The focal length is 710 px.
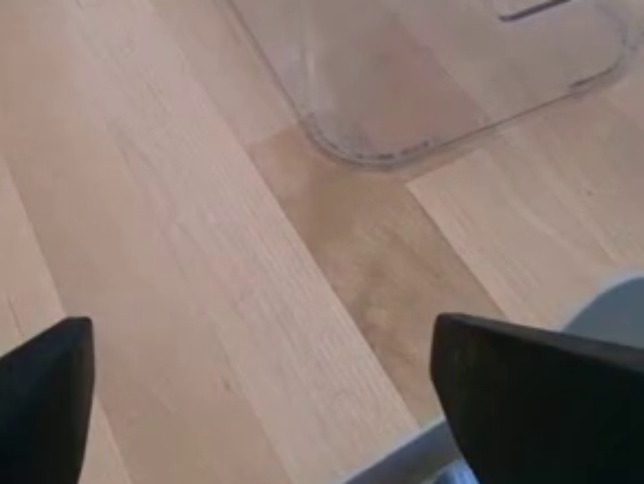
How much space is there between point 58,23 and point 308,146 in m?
0.146

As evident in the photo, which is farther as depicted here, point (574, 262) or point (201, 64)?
point (201, 64)

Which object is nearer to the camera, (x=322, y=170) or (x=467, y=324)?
(x=467, y=324)

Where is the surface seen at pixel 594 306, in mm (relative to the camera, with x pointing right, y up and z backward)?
(65, -16, -186)

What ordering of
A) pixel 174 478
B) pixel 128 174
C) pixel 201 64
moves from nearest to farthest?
pixel 174 478
pixel 128 174
pixel 201 64

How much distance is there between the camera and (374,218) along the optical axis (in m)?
0.284

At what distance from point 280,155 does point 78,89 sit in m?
0.101

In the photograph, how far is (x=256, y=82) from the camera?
1.043 feet

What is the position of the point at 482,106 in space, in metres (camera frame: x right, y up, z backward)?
(0.061, 0.052, -0.289)

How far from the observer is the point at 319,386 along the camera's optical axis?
25.1cm

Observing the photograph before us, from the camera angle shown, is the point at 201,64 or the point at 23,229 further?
the point at 201,64

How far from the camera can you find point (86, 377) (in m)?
0.100

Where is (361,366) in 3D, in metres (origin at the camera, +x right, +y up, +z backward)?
(0.013, -0.043, -0.255)

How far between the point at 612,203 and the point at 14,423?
0.263m

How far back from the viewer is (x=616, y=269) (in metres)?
0.276

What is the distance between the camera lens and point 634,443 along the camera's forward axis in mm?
71

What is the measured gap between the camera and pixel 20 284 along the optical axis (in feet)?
0.872

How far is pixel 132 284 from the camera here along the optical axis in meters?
0.267

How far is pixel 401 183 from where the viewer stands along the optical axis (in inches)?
11.51

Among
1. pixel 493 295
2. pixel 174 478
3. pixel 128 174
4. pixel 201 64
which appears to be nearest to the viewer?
pixel 174 478

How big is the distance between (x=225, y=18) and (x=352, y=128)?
96mm

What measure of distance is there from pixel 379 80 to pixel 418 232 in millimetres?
61
